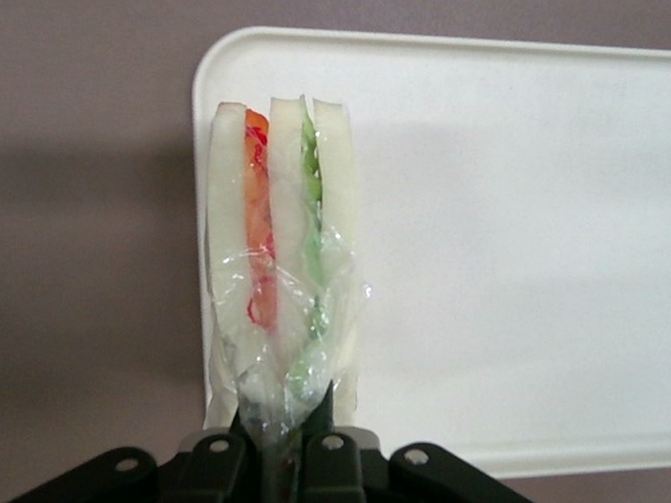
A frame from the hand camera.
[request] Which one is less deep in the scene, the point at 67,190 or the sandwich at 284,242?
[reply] sandwich at 284,242
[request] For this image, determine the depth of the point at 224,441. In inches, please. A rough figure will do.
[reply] 5
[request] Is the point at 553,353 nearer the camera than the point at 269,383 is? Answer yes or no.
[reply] No.
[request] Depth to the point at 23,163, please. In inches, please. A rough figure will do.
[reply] 10
